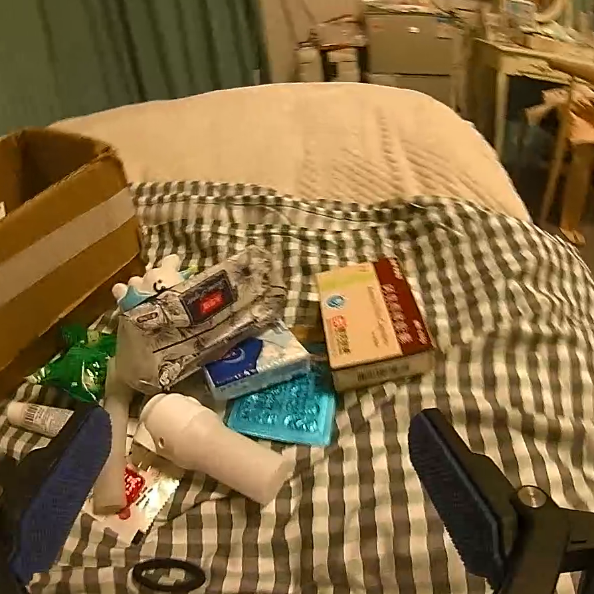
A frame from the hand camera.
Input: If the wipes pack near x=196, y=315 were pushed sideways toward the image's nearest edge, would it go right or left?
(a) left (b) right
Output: a
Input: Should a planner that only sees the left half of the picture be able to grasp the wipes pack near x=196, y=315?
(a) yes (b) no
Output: a
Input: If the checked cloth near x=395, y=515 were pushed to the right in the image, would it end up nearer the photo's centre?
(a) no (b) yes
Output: a
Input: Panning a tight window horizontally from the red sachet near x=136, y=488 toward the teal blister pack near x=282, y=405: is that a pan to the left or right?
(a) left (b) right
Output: b
